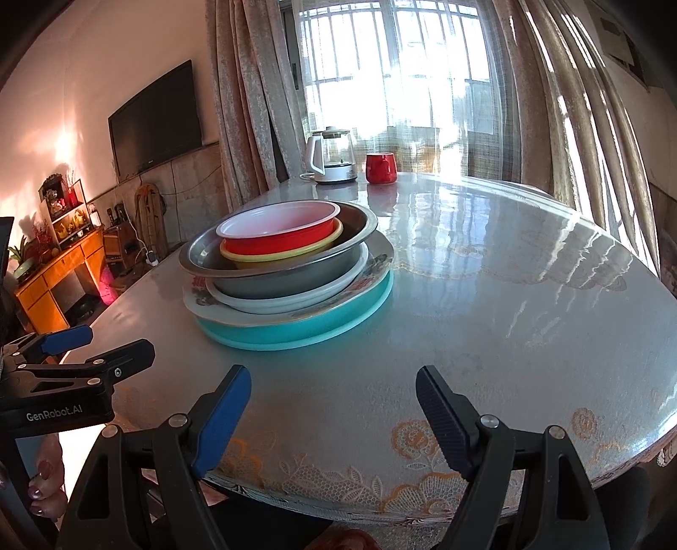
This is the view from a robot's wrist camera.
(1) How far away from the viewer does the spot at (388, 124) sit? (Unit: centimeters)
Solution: 100.2
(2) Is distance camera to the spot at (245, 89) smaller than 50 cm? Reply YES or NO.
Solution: NO
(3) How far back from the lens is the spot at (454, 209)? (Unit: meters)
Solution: 0.452
